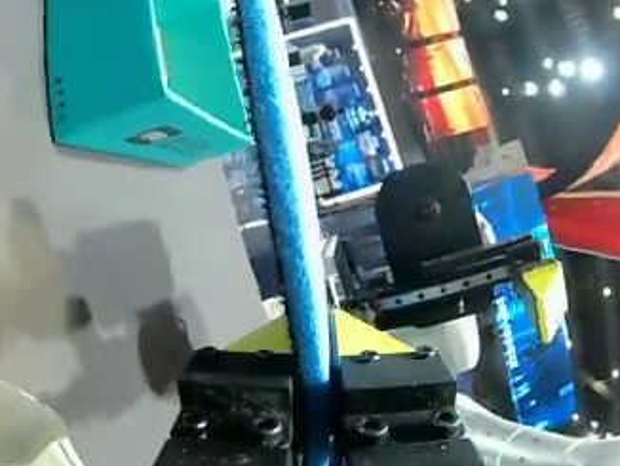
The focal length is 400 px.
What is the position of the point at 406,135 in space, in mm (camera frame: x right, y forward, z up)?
(1568, 6310, 1566)

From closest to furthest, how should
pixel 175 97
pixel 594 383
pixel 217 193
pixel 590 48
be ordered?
pixel 175 97
pixel 217 193
pixel 590 48
pixel 594 383

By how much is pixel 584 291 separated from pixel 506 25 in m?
4.515

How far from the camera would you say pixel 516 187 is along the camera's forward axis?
7.715ft

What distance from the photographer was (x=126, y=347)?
39.4 cm

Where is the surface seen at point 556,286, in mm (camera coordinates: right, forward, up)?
(111, 159, -29)

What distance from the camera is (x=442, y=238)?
0.256m

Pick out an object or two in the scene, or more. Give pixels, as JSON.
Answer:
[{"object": "insole", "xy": [276, 149]}]

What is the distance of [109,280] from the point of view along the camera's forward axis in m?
0.403

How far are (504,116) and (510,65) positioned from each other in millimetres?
893

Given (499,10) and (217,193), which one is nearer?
(217,193)

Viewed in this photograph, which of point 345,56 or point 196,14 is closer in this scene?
point 196,14

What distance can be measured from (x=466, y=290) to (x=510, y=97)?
6.951 meters

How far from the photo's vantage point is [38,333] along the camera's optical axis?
27.3 centimetres

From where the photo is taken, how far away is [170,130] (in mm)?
439

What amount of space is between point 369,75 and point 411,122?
41.19 inches

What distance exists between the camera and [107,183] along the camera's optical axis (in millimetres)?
441

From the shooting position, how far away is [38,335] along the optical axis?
0.891 ft
